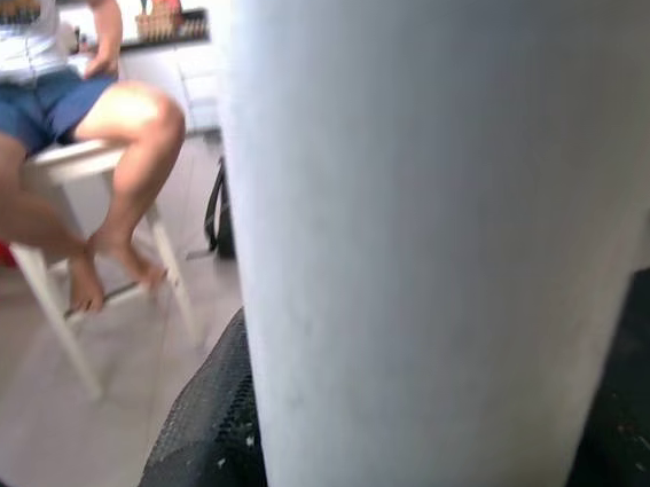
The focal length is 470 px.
farther of the person at (54, 95) and the leg at (431, 232): The person.
point (188, 395) depth estimate: 6cm.
camera-to-point (361, 280) distance: 5cm.
distance from camera to point (179, 432): 6cm.
camera proximity point (24, 109) vs point (556, 186): Point (556, 186).
viewer distance to point (513, 399): 6cm.
point (111, 42) distance from viewpoint: 112cm.
